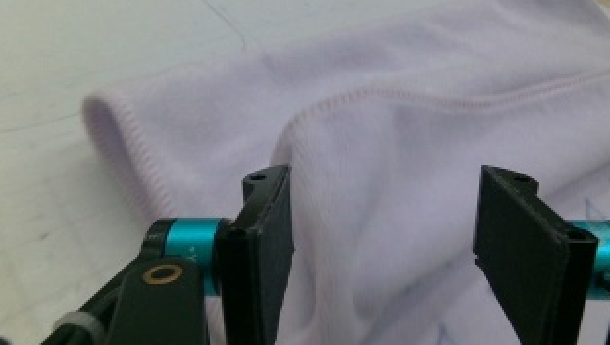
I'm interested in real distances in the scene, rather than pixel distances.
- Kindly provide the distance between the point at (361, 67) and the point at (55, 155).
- 14.9 centimeters
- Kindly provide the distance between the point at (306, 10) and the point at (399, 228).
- 19.9 centimeters
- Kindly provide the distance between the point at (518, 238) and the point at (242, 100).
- 13.8 centimeters
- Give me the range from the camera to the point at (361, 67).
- 23.0 centimeters
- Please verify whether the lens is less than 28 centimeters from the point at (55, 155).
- yes
